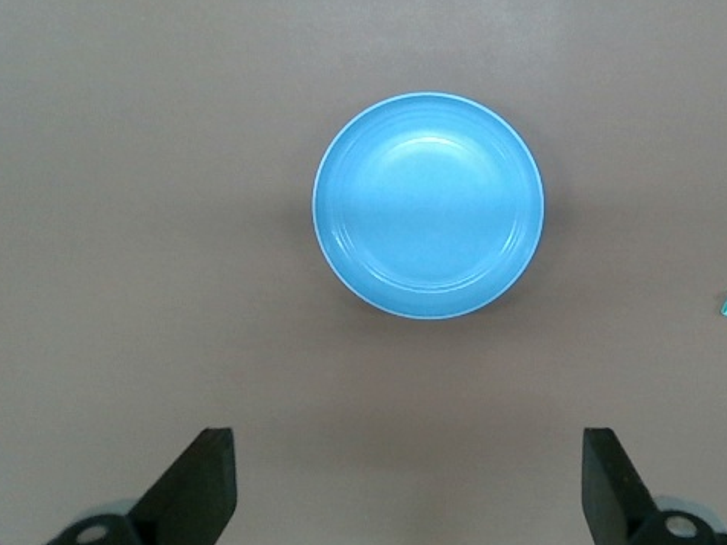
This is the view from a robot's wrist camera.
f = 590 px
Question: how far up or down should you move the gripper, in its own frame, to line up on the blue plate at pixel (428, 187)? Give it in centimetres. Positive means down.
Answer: -5.7

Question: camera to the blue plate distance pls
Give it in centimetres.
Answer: 52.1

